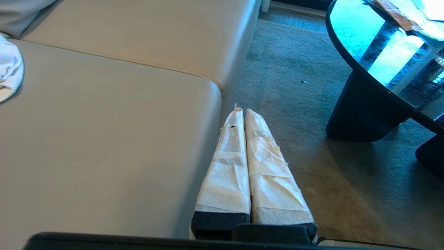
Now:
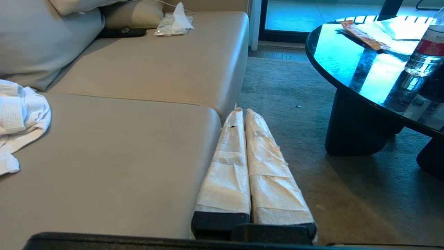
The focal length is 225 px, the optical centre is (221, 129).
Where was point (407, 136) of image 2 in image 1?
[410, 126]
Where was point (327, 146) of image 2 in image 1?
[328, 128]
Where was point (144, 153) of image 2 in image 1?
[131, 131]
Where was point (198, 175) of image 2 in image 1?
[191, 162]
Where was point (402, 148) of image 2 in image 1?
[403, 139]
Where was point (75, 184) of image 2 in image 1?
[48, 162]
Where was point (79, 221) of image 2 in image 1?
[51, 208]
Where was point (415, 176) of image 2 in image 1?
[411, 168]
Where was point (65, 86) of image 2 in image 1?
[44, 35]
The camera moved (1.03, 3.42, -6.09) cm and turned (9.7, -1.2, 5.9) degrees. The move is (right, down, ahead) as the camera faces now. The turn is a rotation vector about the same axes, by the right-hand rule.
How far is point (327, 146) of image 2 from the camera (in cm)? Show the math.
In image 1: (328, 128)
Lens distortion: small
Corrected for the turn = (328, 128) rotated by (-9.7, 1.2, -5.9) degrees = (336, 155)
Parallax in x = 336 − 327 = 9 px, too small to triangulate
Depth by eye ≈ 97.5 cm
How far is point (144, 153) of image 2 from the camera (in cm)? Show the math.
In image 1: (131, 131)
Lens distortion: small
Corrected for the turn = (131, 131) rotated by (-9.7, 1.2, -5.9) degrees = (137, 178)
Parallax in y = 178 − 153 = 25 px
Pixels from centre = 178 − 129 = 49 px
Depth = (focal length × move down − pixels from centre × move ahead) / parallax = (225 × 3.42 − 49 × (-6.09)) / 25 = (769.5 − (-298.41)) / 25 = 1067.91 / 25 = 42.7 cm
